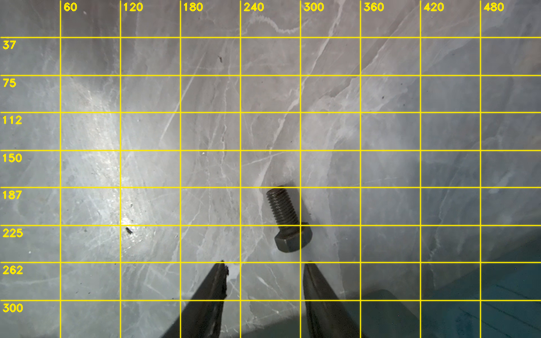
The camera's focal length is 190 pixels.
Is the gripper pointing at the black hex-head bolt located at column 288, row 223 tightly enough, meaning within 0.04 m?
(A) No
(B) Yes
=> (B) Yes
